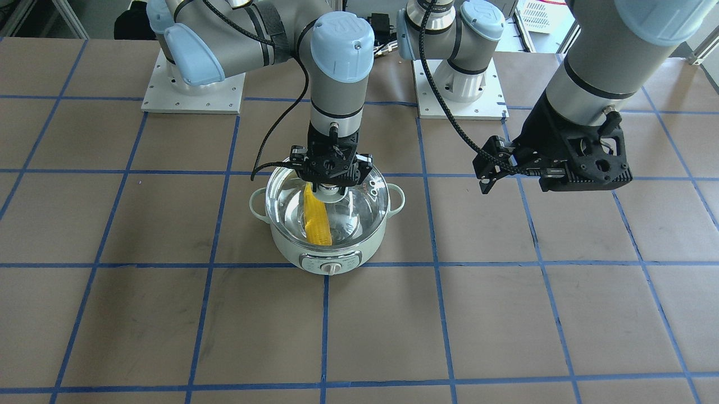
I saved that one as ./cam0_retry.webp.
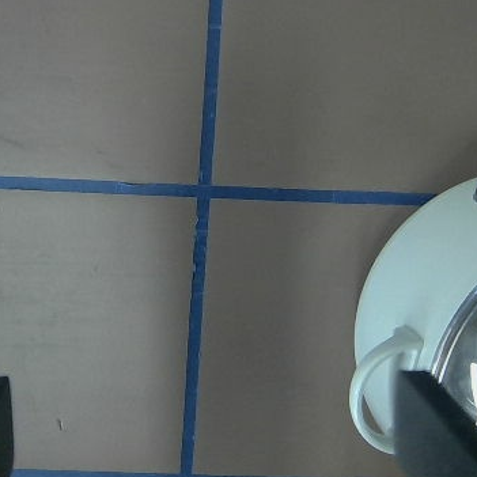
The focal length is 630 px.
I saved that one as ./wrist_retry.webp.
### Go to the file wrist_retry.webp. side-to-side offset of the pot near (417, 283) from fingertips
right: 15.9cm

